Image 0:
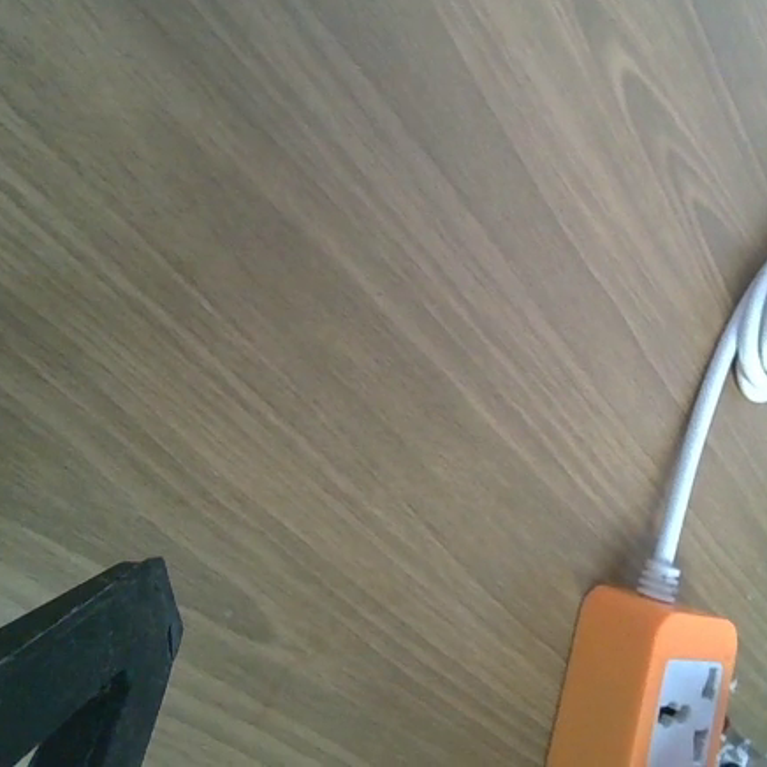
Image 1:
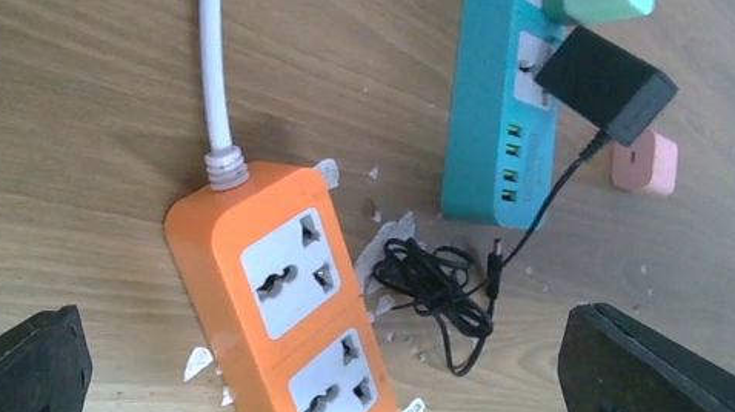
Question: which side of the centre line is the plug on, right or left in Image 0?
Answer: Right.

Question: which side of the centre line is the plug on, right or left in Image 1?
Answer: Right.

